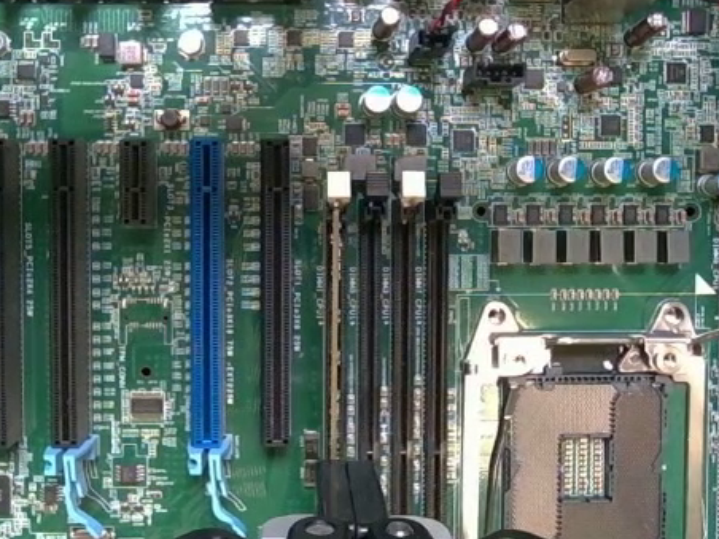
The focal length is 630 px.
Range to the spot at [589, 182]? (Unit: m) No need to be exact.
Depth: 0.20 meters.
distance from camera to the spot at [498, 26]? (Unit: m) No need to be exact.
Estimated at 0.20 meters.
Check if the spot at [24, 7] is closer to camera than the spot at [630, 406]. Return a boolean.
true
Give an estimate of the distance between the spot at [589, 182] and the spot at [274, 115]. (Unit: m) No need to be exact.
roughly 0.10 meters
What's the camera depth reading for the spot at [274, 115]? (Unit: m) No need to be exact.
I'd estimate 0.19 meters.
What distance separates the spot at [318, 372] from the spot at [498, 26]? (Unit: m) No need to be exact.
It comes to 0.12 meters.
